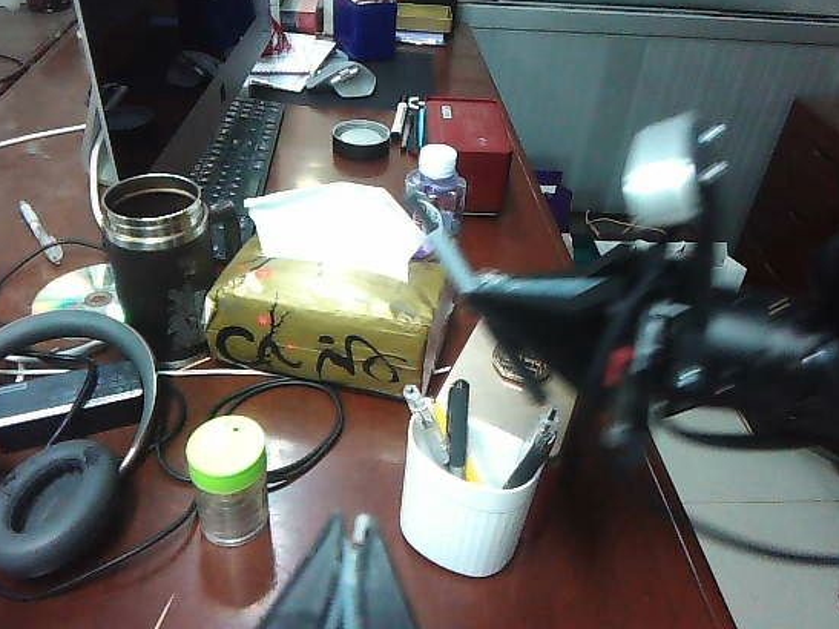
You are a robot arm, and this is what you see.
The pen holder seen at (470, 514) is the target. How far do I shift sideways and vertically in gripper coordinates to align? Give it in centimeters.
right 4.1 centimeters and down 27.5 centimeters
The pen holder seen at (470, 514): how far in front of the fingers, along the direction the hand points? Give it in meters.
0.245 meters
